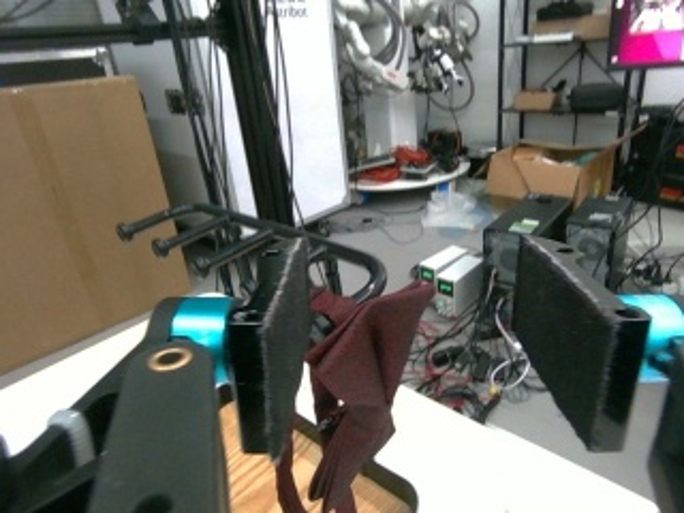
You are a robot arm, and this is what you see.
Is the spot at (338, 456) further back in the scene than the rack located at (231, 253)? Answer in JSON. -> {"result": false}
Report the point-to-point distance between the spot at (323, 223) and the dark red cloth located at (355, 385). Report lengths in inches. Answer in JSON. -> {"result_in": 98.5}
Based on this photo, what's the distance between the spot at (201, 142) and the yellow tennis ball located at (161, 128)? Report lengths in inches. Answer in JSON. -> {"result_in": null}
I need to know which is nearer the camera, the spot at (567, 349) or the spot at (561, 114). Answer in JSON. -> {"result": "spot at (567, 349)"}
